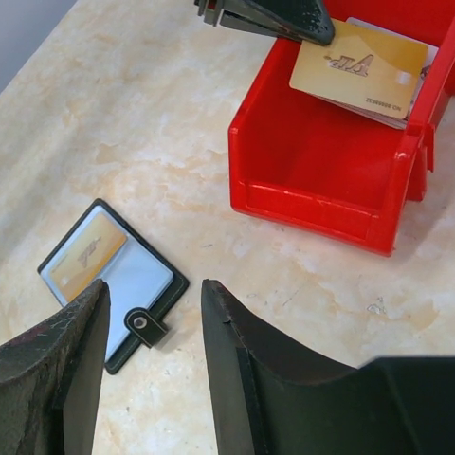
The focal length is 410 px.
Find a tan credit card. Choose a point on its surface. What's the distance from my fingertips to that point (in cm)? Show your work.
Where the fingertips would meet: at (157, 287), depth ≈ 14.9 cm
Tan credit card: at (358, 71), depth ≈ 29.2 cm
Forward = object depth - fingertip depth = 29.2 - 14.9 = 14.3 cm
Right of the fingertips ≈ 14.1 cm
Down from the fingertips ≈ -13.4 cm
Straight-line distance = √(forward² + right² + down²) = √(14.3² + 14.1² + (-13.4)²) = 24.1 cm
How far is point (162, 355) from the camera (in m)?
0.33
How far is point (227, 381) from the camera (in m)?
0.09
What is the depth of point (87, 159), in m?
0.49
